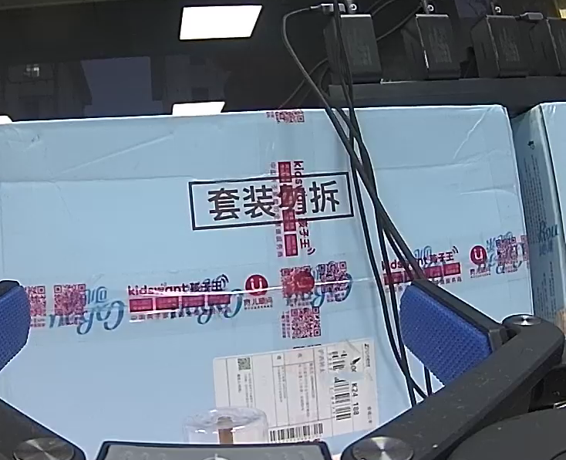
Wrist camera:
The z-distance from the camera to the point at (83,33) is 2375 mm.
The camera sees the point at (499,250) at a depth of 512 mm.
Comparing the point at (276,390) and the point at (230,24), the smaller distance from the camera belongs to the point at (276,390).
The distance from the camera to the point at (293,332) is 454 mm.
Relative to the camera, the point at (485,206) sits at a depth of 512 mm.
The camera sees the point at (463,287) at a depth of 497 mm.
